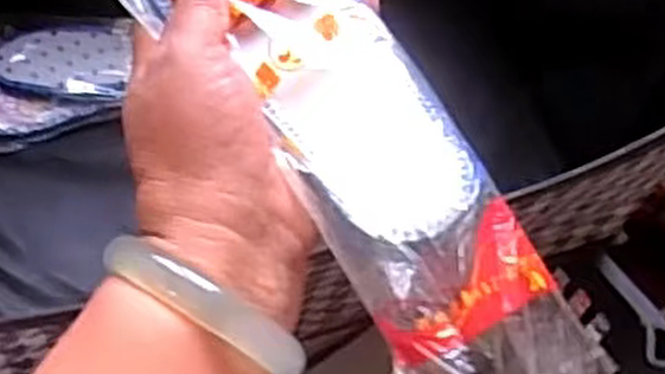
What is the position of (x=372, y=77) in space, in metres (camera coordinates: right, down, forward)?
(0.014, -0.040, 0.346)

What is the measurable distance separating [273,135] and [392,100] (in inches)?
1.83

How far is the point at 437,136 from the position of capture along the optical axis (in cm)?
33.8

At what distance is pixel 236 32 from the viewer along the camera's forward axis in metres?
0.352

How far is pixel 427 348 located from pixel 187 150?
98 mm

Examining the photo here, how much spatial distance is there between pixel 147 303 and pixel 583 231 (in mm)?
375

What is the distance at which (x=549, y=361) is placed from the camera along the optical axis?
313mm

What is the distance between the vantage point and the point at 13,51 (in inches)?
25.43

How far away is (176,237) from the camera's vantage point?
30.1cm

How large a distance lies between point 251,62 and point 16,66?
349 millimetres

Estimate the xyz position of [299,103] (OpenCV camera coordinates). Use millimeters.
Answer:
(-12, -30, 341)

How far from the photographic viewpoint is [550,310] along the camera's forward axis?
319 millimetres

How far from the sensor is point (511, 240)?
1.060 ft

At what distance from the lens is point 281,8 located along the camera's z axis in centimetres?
35.1

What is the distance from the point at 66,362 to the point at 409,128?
0.141m

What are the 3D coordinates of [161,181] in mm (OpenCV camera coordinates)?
(-56, -2, 309)

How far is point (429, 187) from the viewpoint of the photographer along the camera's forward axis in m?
0.329

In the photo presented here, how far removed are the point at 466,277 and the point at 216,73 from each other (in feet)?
0.342
